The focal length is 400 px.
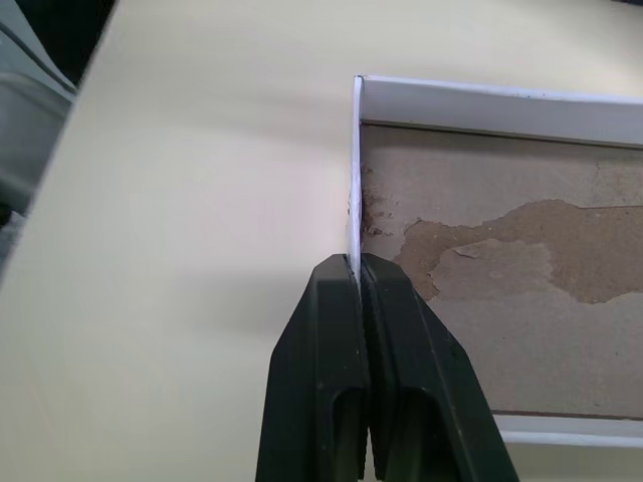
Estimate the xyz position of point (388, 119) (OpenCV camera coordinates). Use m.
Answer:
(0.023, -0.038, 0.126)

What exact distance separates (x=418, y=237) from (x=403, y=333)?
5.5 cm

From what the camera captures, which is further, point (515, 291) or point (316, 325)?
point (515, 291)

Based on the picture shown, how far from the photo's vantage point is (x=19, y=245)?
4.53 inches

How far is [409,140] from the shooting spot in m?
0.13

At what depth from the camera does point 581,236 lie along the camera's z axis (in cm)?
12.1

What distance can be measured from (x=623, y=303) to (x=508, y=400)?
0.05 metres

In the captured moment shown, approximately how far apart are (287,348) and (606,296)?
102 mm

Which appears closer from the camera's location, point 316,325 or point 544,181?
point 316,325

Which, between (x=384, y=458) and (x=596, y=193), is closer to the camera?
(x=384, y=458)

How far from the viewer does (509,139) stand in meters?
0.13

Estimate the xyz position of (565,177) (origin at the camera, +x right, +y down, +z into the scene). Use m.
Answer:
(0.081, -0.021, 0.128)

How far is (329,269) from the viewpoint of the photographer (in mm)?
85

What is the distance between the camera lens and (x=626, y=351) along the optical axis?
0.11 meters

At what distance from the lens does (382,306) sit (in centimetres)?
7.0

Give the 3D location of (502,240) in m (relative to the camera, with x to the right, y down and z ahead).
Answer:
(0.055, 0.000, 0.118)

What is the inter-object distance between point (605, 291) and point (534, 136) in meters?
0.05

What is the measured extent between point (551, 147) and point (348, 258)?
0.09 metres

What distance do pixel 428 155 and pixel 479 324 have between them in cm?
5.4

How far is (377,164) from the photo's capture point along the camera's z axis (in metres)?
0.12

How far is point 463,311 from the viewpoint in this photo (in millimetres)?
109
